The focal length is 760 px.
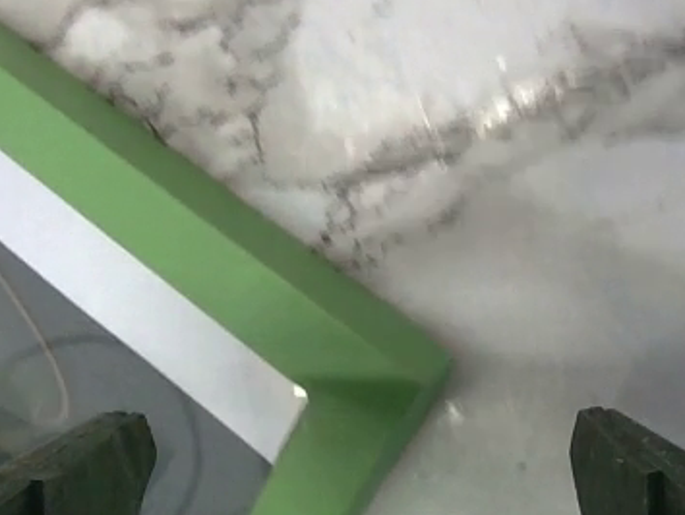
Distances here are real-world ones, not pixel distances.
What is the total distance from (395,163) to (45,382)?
141 millimetres

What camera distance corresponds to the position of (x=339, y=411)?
6.59 inches

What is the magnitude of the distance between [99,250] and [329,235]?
7.7 cm

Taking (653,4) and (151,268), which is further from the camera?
(151,268)

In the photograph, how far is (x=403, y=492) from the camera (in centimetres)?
18.6

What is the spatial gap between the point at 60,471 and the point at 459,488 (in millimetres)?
99

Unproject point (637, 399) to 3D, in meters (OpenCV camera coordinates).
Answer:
(0.062, 0.030, 0.154)

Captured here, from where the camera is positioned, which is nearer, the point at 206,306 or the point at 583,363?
the point at 583,363

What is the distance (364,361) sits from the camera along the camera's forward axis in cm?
16.2

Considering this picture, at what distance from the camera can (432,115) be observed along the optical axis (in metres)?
0.17

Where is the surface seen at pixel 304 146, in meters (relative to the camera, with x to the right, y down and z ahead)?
(-0.009, -0.026, 0.185)

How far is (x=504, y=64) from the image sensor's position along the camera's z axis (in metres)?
0.16

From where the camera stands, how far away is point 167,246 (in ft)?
0.60

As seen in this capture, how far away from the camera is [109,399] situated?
0.23m

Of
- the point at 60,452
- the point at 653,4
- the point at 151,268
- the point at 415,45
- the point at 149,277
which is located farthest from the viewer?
the point at 149,277

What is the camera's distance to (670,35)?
142 millimetres

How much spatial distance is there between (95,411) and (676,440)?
16.8 cm

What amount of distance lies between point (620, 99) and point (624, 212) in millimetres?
22

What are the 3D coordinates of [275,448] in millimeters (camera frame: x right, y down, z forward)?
(-18, 51, 202)

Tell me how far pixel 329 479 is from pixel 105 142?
97 millimetres

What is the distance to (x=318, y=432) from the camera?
172 mm

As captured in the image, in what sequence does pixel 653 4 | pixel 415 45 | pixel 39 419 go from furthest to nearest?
pixel 39 419 > pixel 415 45 > pixel 653 4
